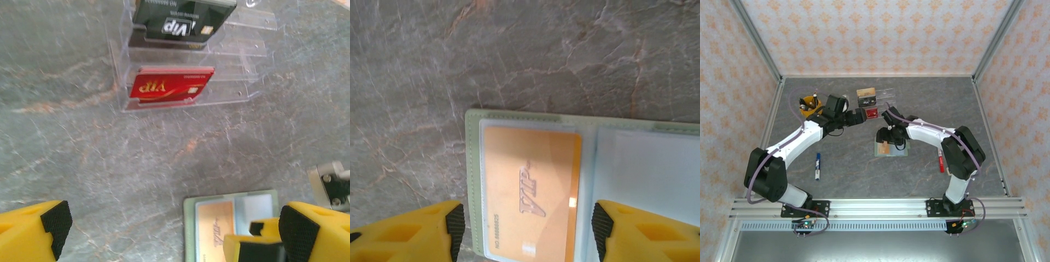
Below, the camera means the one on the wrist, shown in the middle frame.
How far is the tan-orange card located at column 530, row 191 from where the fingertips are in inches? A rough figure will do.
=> The tan-orange card located at column 530, row 191 is located 1 in from the end effector's fingertips.
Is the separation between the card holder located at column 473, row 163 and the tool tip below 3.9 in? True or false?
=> True.
